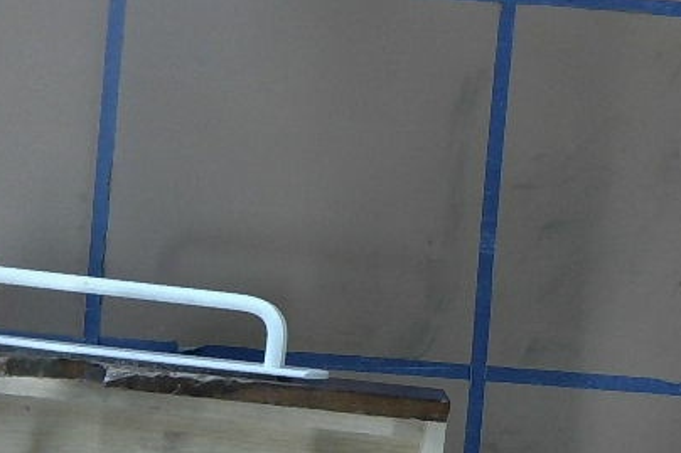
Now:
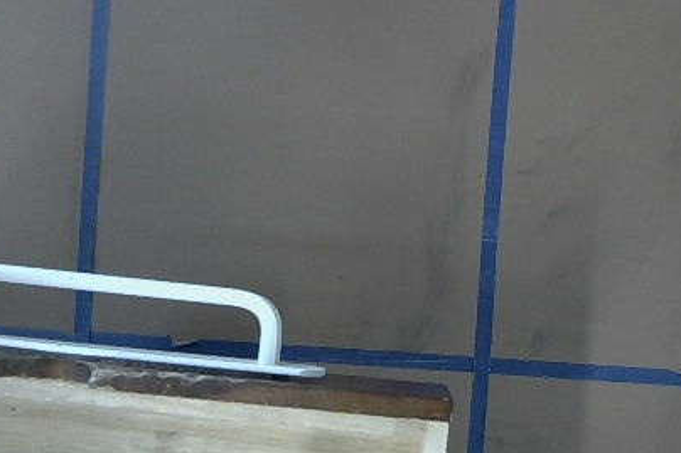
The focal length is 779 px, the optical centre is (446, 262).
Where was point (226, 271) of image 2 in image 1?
[232, 279]
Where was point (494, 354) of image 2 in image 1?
[490, 362]
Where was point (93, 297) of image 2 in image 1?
[102, 301]
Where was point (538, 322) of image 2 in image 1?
[533, 331]
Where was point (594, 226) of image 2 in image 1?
[587, 239]
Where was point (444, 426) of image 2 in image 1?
[441, 427]
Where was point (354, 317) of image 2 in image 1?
[355, 325]
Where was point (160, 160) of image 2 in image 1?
[170, 172]
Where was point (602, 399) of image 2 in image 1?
[594, 407]
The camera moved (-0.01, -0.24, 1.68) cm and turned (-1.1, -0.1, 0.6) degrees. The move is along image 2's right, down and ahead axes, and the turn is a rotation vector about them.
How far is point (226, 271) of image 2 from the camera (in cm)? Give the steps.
Same point in image 1: (232, 279)
Lens distortion: small
With the camera's turn undone = (232, 279) rotated by (1.1, 0.1, -0.6) degrees = (234, 266)
Shift in x = 234 - 226 = 8 px, too small to triangulate
Estimated depth ≈ 47.7 cm
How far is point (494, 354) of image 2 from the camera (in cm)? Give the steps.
Same point in image 1: (490, 362)
Lens distortion: small
With the camera's turn undone = (490, 362) rotated by (1.1, 0.1, -0.6) degrees = (492, 346)
Shift in y = 346 - 354 = -8 px, too small to triangulate
Estimated depth ≈ 48.1 cm
